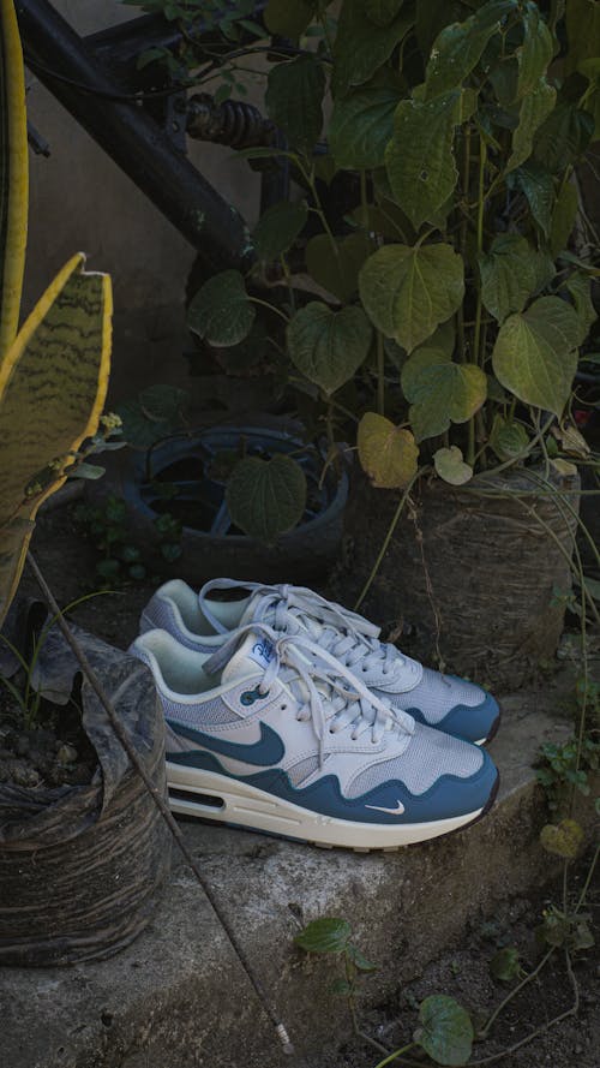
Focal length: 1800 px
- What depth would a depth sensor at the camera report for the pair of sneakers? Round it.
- It's roughly 131 centimeters from the lens.
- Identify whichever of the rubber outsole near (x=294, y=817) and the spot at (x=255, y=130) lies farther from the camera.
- Looks like the spot at (x=255, y=130).
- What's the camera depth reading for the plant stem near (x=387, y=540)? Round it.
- The plant stem near (x=387, y=540) sits about 146 centimeters away.
